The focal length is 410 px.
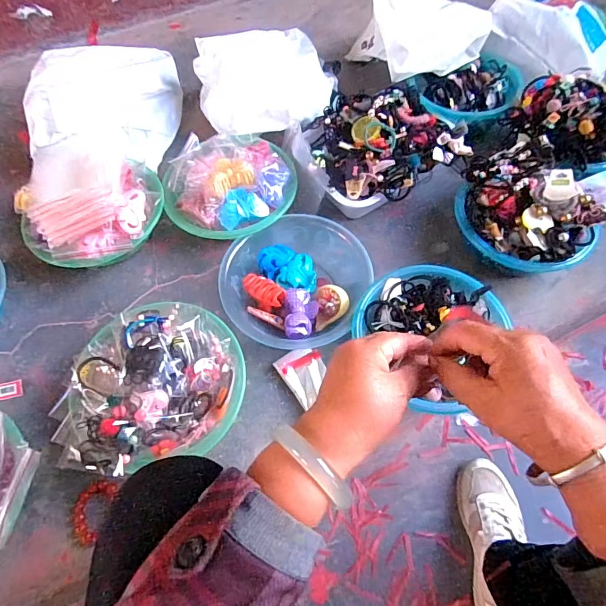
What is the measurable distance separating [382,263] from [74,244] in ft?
1.730

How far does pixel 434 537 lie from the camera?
0.705m

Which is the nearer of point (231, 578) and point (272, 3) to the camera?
point (231, 578)

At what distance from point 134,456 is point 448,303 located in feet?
1.608

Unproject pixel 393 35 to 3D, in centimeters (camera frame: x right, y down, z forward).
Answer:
(18.0, -53.6, 83.0)

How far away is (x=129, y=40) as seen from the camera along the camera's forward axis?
112.0cm

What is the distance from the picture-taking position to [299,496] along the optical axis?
266 mm

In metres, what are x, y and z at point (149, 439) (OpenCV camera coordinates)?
(-0.201, 0.178, 0.541)

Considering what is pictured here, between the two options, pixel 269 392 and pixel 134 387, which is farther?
pixel 269 392

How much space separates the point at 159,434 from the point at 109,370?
113 millimetres

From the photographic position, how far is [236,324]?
635mm

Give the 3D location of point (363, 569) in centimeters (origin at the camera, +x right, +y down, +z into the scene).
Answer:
(10.1, 44.4, 69.0)

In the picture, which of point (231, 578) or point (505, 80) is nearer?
point (231, 578)

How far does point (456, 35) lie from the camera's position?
851 millimetres

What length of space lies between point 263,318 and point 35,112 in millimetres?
582

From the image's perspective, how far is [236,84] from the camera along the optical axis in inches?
32.45

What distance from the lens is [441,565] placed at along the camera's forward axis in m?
0.687

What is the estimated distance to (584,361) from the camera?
85.0 centimetres

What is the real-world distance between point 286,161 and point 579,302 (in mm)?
574

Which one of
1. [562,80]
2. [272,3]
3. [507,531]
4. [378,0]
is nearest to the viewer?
[507,531]

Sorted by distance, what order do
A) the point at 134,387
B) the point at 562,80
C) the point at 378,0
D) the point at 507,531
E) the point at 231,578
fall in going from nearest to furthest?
the point at 231,578 < the point at 134,387 < the point at 507,531 < the point at 562,80 < the point at 378,0

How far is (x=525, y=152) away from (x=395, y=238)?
0.250 m

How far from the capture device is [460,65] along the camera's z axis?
85.7cm
